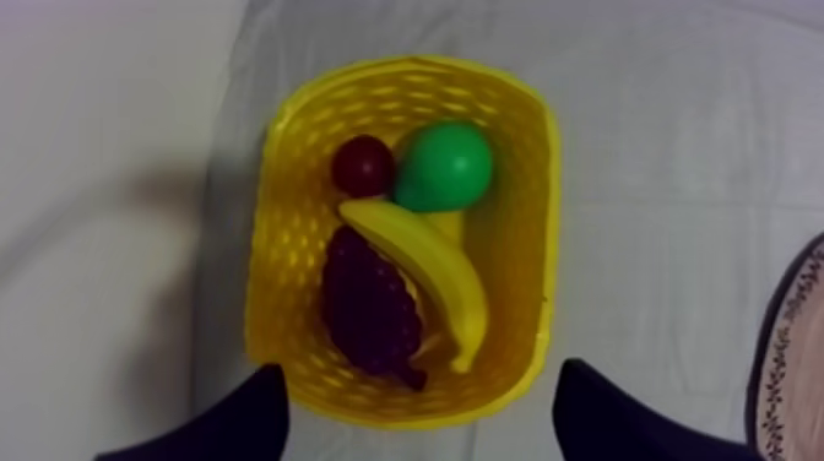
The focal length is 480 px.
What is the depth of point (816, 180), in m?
0.33
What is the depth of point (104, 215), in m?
0.26
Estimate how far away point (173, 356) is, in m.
0.36
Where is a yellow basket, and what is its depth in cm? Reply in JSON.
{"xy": [276, 245], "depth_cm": 29.8}
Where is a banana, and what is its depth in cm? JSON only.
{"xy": [435, 264], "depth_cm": 33.5}
